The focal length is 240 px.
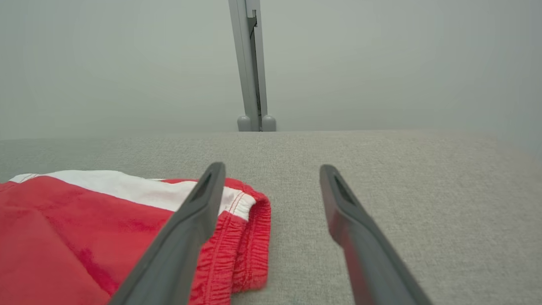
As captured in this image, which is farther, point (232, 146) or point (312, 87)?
point (312, 87)

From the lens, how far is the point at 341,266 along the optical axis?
195mm

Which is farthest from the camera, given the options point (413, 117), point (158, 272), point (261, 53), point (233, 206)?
point (413, 117)

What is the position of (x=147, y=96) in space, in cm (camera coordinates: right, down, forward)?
(-34.5, -15.8, 67.8)

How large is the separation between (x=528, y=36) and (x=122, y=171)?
830 millimetres

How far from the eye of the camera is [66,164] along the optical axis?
346mm

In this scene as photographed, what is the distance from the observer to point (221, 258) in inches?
6.74

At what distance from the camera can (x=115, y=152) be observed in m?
0.364

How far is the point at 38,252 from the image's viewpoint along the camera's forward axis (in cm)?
19.4

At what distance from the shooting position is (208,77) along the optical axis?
24.77 inches

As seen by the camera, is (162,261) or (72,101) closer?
(162,261)

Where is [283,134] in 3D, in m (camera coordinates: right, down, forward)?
(0.021, -0.029, 0.391)

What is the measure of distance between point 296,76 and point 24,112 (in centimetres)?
86.8

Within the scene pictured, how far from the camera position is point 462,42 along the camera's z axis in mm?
518

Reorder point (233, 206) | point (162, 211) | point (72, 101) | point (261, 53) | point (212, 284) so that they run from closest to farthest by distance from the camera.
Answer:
point (212, 284) → point (233, 206) → point (162, 211) → point (261, 53) → point (72, 101)

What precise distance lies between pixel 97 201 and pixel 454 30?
706 mm

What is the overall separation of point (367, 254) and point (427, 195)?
0.236 metres

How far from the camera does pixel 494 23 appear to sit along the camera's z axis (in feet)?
1.601

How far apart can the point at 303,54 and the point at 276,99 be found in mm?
132

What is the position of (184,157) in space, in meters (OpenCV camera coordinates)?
(-0.120, 0.007, 0.337)

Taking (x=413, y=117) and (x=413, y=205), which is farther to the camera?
(x=413, y=117)

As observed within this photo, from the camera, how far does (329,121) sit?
0.669 metres

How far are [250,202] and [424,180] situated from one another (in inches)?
8.12
